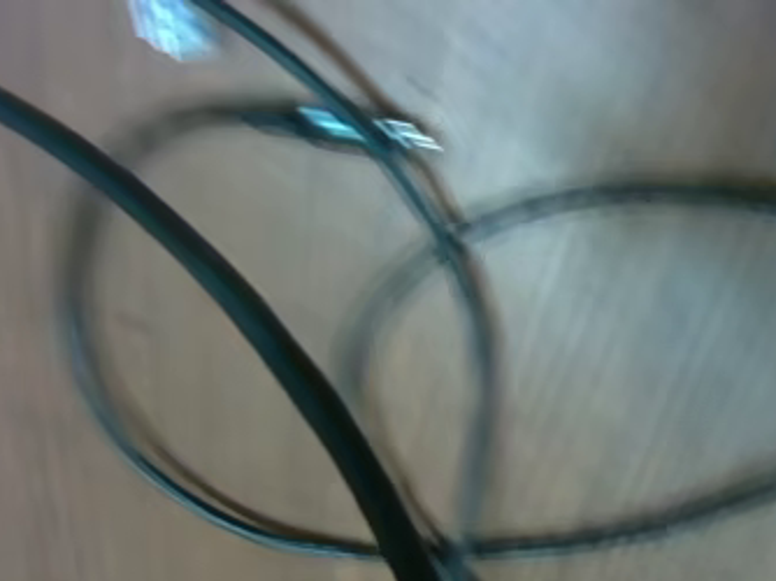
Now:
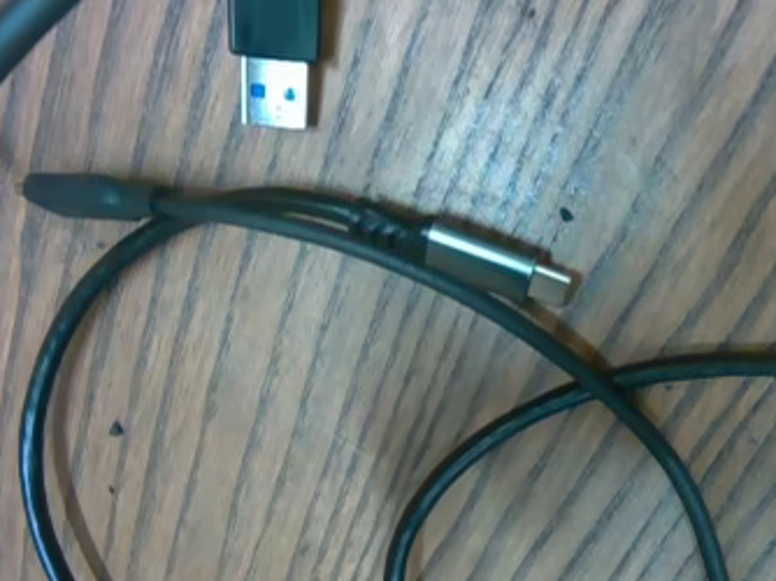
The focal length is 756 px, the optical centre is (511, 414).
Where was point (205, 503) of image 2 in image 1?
[214, 366]
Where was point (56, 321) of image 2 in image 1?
[70, 245]
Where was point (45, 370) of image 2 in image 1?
[71, 285]
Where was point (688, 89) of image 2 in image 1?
out of view
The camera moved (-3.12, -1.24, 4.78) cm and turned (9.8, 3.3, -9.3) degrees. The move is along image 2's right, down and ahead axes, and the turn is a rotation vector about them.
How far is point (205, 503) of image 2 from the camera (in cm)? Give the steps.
In image 1: (214, 366)
Lens distortion: small
With the camera's turn undone = (214, 366) rotated by (-9.8, -3.3, 9.3) degrees = (165, 443)
Shift in y = 443 - 503 = -60 px
Pixels from centre = 443 - 414 = 29 px
Depth = (focal length × move down - pixels from centre × move ahead) / shift = (756 × (-1.24) - 29 × 4.78) / (-60) = (-937.44 - 138.62) / (-60) = -1076.06 / (-60) = 17.9 cm
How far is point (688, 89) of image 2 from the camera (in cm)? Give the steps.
In image 1: out of view, so can't triangulate
Depth ≈ 13.1 cm
